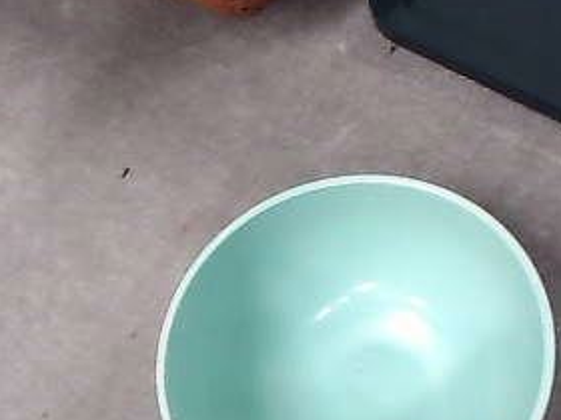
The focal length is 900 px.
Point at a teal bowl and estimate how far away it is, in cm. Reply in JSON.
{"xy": [357, 343], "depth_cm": 32.9}
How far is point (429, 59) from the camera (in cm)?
35.7
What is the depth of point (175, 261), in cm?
37.4
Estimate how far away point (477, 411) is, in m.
0.29
